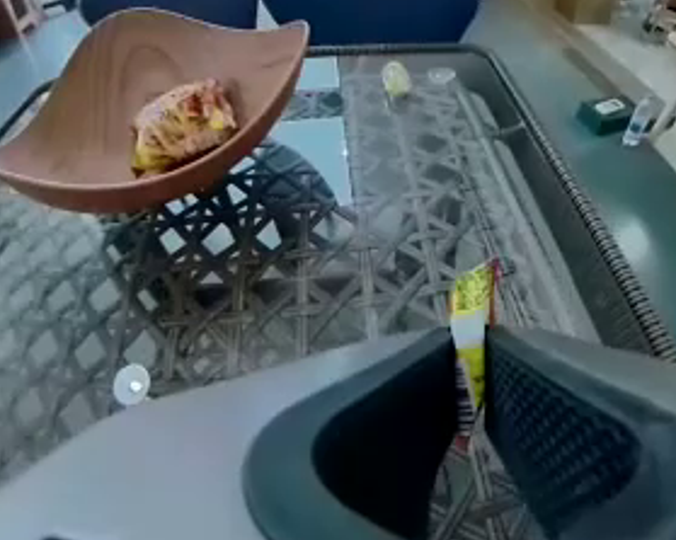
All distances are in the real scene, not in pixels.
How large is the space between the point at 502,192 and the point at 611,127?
1292 millimetres

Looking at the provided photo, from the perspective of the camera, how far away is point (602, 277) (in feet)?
0.670

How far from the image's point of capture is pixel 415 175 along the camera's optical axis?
287mm

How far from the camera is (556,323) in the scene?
0.200 m

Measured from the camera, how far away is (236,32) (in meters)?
0.303

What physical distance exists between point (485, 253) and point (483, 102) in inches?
7.39

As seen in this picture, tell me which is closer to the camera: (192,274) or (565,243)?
(565,243)

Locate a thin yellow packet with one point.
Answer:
(468, 313)

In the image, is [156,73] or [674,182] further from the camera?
[674,182]

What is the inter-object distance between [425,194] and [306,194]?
0.304 feet

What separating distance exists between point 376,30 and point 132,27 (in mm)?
521

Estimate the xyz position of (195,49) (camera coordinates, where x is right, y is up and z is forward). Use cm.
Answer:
(-15.1, 19.8, 32.0)

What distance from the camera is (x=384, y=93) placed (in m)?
0.353

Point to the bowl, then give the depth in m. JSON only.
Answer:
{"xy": [141, 119], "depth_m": 0.269}

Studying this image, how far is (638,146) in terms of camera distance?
1.049 meters

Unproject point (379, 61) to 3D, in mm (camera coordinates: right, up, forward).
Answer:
(37, 240, 382)

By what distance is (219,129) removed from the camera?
28.0 centimetres

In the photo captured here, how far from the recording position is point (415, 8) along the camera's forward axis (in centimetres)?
59.6

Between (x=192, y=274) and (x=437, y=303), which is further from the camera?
(x=192, y=274)
